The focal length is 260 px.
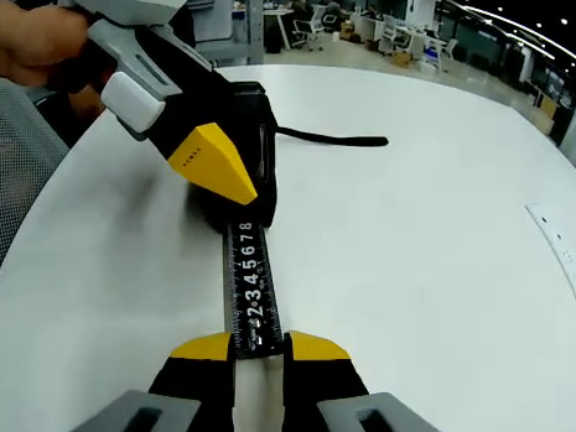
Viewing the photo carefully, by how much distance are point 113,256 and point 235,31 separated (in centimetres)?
124.8

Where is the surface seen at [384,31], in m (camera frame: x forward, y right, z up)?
(3.623, 1.835, 3.255)

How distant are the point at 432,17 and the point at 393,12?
0.928 metres

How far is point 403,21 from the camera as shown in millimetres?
3646

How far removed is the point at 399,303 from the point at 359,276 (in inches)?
1.30

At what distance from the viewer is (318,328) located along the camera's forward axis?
0.140 metres

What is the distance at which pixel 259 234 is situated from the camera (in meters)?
0.159

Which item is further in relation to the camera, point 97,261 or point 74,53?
point 97,261

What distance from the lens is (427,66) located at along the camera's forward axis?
140.39 inches

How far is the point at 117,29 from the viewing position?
0.305 feet

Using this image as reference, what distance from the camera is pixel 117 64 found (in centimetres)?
9.4

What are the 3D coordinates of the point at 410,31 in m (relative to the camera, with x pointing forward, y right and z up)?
(3.321, 2.212, 3.102)

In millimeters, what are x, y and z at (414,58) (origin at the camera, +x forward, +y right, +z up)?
(3621, 2304, 2703)

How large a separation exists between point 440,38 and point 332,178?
17.943 ft

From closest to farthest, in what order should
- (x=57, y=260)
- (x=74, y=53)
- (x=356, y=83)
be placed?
(x=74, y=53)
(x=57, y=260)
(x=356, y=83)

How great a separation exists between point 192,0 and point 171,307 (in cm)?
110.3

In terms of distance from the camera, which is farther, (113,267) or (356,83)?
(356,83)

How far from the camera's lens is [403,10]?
398.4cm

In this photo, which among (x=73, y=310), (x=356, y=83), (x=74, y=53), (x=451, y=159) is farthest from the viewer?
(x=356, y=83)

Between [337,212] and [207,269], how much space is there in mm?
106

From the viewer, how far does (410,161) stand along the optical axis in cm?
26.6

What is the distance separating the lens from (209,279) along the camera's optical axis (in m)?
0.154
